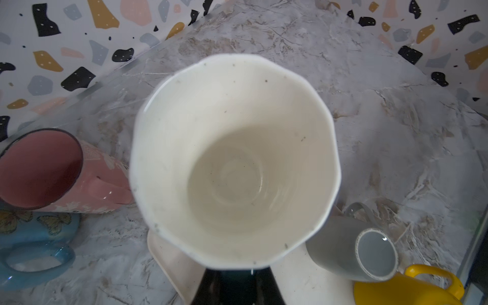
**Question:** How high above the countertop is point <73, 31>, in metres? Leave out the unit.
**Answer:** 0.070

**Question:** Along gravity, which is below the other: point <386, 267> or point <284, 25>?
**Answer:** point <284, 25>

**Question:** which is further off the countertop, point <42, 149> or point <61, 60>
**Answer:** point <42, 149>

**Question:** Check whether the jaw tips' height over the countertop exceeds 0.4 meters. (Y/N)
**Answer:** N

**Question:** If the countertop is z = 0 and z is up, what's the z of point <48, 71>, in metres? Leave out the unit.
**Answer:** 0.038

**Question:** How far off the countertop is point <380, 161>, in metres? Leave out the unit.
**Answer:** 0.000

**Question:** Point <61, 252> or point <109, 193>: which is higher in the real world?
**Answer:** point <109, 193>

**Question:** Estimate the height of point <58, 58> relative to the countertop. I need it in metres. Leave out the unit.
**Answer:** 0.048

